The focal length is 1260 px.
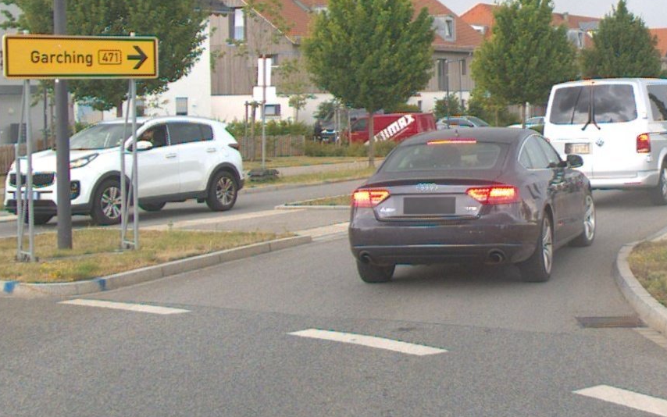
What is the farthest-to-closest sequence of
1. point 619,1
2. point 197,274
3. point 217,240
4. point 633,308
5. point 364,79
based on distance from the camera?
point 619,1, point 364,79, point 217,240, point 197,274, point 633,308

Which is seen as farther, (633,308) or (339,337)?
(633,308)

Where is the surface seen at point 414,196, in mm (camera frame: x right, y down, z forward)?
(704, -100, 11031)

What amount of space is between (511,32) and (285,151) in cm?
1118

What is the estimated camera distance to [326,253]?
14943 millimetres

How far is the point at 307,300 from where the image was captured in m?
11.2

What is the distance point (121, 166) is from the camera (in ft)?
68.2

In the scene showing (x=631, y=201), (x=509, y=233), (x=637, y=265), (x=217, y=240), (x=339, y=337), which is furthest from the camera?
(x=631, y=201)

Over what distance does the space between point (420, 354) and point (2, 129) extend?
41.6 meters

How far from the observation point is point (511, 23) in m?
51.4

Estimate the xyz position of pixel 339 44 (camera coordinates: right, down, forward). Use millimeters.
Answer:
(191, -5004, 40527)

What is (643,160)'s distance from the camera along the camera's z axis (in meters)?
18.8

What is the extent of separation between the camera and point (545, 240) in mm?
11640

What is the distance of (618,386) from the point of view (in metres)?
7.08

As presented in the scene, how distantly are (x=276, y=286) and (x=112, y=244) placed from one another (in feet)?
13.0

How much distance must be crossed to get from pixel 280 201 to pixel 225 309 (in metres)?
13.7

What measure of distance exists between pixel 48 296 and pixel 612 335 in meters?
5.55

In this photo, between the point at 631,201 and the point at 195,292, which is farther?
the point at 631,201

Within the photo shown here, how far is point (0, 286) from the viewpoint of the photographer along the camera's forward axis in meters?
12.6

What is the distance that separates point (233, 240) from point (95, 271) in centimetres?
288

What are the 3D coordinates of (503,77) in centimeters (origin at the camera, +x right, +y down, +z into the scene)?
(696, -512, 5140)

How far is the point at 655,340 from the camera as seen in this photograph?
854 cm

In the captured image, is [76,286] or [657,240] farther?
[657,240]
